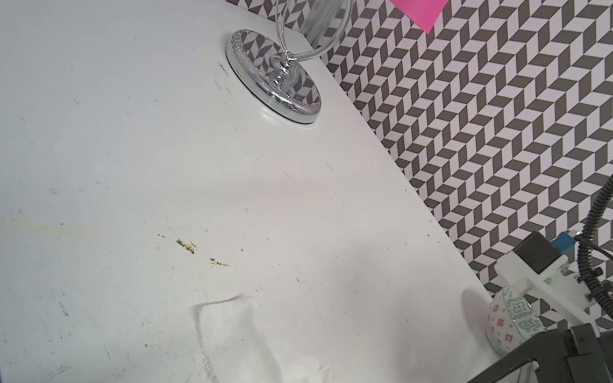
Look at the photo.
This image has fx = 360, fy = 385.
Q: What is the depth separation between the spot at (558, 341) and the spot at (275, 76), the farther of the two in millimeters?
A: Approximately 301 millimetres
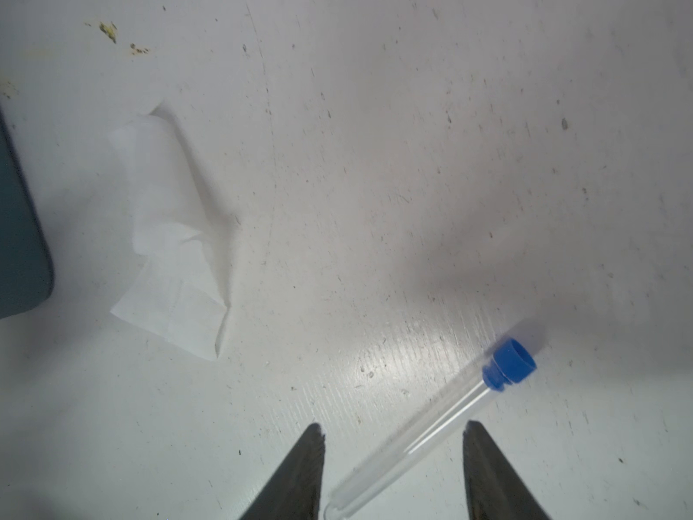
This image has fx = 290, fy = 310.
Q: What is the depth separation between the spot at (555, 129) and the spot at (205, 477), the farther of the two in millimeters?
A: Approximately 118 millimetres
